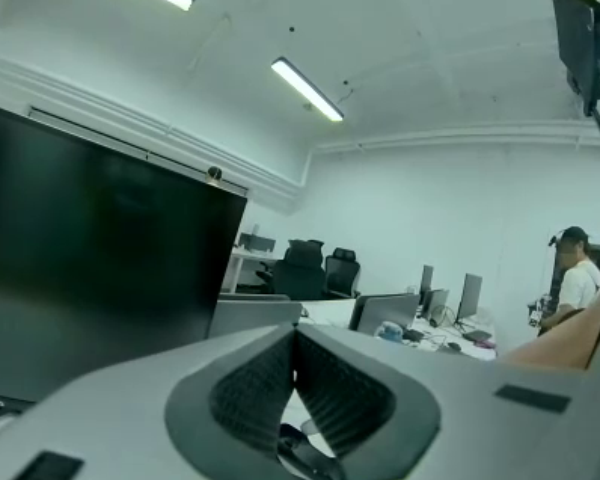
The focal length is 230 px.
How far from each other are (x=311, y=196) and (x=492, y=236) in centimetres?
291.7

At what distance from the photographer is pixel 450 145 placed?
8.780ft

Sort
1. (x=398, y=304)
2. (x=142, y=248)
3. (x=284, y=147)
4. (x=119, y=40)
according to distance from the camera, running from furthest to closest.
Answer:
1. (x=284, y=147)
2. (x=119, y=40)
3. (x=398, y=304)
4. (x=142, y=248)

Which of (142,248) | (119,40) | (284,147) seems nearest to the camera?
(142,248)

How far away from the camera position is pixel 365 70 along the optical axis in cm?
237.0

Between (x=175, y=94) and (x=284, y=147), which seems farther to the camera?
(x=284, y=147)

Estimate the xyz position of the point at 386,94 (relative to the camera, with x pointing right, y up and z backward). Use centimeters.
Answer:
(126.0, 202.7, -272.1)

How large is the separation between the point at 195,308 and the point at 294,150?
13.957 feet

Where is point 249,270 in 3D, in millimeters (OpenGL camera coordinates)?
(-876, -550, -3918)

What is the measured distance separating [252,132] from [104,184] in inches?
149.79

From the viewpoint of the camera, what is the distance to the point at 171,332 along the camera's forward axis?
269mm

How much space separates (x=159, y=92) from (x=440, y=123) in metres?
4.015

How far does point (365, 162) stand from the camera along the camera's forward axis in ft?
11.553

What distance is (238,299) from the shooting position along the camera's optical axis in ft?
1.755

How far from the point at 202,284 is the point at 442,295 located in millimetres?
2193

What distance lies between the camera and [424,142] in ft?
8.649

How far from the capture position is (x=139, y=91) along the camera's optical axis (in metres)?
2.252

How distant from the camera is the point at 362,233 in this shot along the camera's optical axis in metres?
3.431

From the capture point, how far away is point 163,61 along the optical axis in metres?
2.289

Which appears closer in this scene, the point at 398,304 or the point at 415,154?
the point at 398,304

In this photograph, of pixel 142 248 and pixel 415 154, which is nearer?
pixel 142 248

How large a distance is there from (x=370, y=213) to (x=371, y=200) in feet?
0.712

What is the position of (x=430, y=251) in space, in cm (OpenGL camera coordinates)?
(168.6, -17.6, -275.5)
